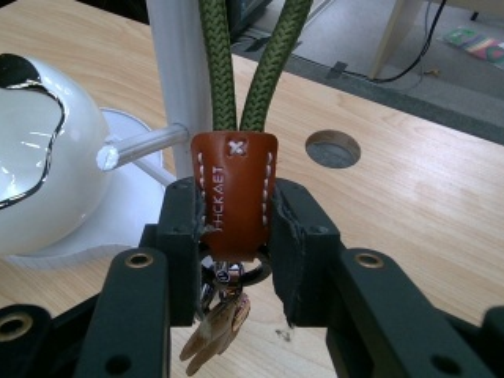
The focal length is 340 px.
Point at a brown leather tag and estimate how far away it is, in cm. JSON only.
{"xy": [232, 153], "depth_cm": 8.7}
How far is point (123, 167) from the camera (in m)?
0.296
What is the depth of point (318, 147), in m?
0.325
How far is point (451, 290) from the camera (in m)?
0.230
